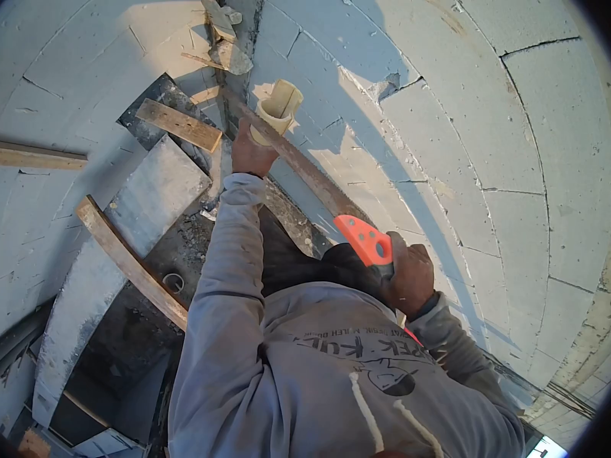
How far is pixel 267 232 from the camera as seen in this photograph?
0.61 meters

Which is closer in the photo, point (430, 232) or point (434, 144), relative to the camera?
point (434, 144)

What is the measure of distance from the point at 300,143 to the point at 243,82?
18.96 inches

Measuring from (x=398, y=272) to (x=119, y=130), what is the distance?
1.21 metres

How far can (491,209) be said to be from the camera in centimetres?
50.1

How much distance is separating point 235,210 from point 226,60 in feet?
2.87

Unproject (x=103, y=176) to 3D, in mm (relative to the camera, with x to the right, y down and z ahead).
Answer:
(-1144, -298, 948)

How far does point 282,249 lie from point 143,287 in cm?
72.9

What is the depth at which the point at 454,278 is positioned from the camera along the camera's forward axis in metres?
0.98

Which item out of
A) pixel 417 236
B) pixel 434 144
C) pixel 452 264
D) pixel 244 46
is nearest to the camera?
pixel 434 144

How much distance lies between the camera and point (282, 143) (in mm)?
335

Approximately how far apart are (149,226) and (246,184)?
74.6 cm

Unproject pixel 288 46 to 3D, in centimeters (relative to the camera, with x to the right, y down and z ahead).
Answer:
(-4.5, -60.9, 61.2)

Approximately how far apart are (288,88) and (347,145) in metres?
0.62

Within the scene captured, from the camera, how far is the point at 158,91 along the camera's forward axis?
2.639 feet

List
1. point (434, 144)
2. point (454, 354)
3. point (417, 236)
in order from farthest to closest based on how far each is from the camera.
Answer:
point (417, 236) > point (434, 144) > point (454, 354)

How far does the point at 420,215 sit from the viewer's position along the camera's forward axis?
0.86 meters

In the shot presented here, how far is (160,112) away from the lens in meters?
0.79

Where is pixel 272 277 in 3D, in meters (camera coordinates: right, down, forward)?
(-0.070, 0.104, 0.498)

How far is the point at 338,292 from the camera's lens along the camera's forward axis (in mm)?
499

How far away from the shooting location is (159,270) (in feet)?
8.50

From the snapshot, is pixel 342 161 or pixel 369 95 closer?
pixel 369 95

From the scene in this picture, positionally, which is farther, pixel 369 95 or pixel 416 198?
pixel 416 198
